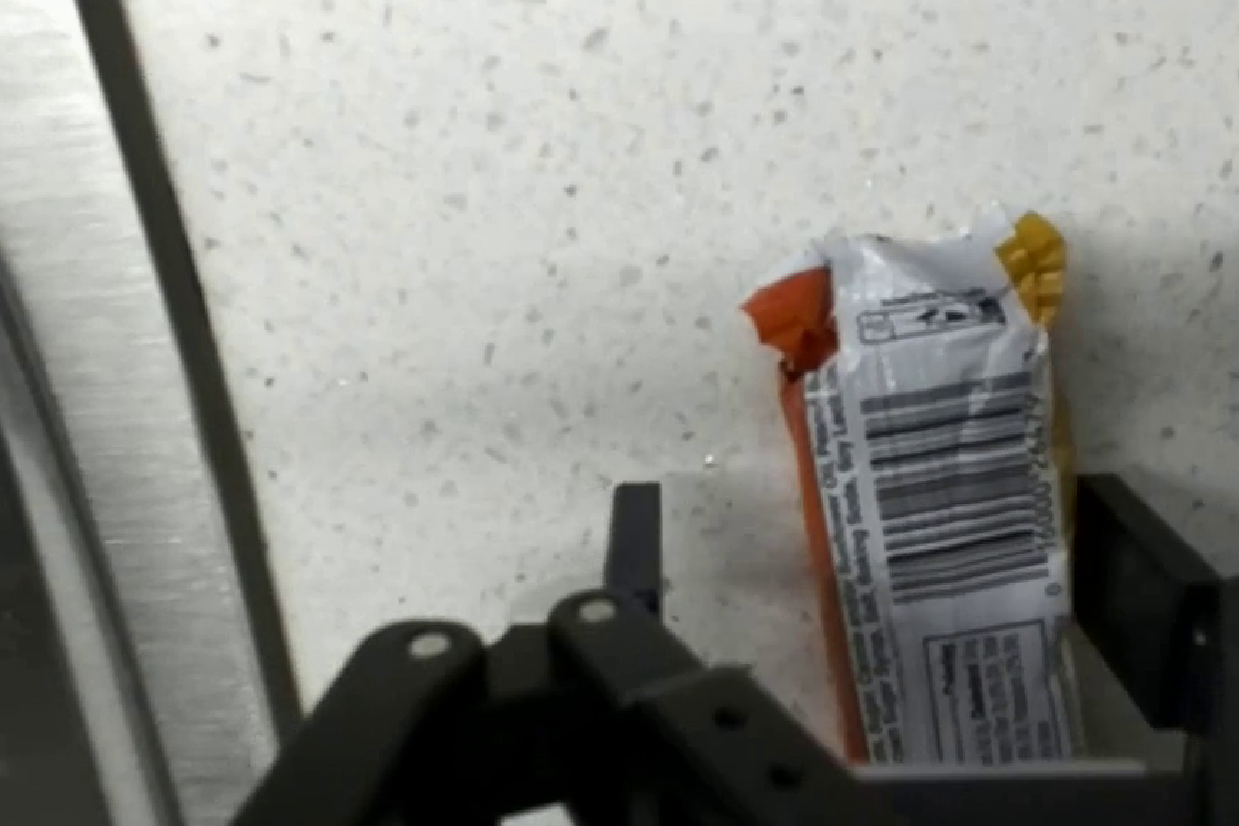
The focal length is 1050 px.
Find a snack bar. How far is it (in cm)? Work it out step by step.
Pixel: (951, 492)
Opposite edges: (803, 497), (1067, 487)
Span in pixels = sqrt((1067 - 803)^2 + (497 - 487)^2) = 264 px
True span: about 3.8 cm
Depth = focal length * true span / span in pixels = 1050 * 3.8 / 264 = 15.1 cm
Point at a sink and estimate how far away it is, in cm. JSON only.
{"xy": [134, 536], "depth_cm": 19.7}
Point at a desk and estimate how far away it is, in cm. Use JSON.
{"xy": [434, 175], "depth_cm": 17.2}
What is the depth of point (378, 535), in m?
0.192
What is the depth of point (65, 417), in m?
0.192
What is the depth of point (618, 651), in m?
0.114
